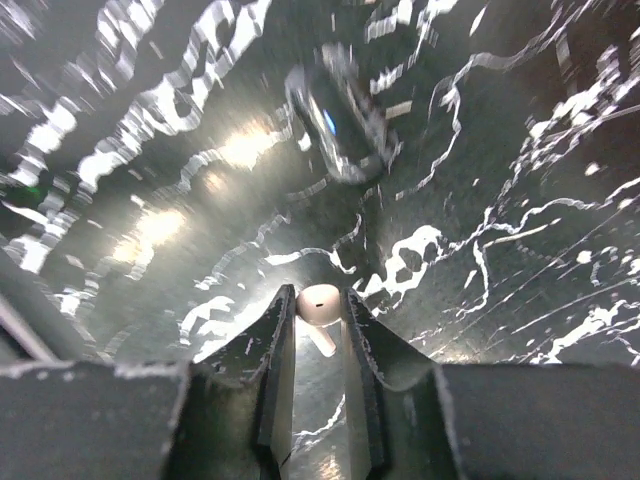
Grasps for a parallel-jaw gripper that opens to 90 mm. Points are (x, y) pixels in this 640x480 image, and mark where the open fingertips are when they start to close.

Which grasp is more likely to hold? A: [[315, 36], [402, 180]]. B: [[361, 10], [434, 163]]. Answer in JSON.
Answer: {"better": "A", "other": "misses"}

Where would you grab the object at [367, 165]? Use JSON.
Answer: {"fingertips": [[288, 144], [392, 95]]}

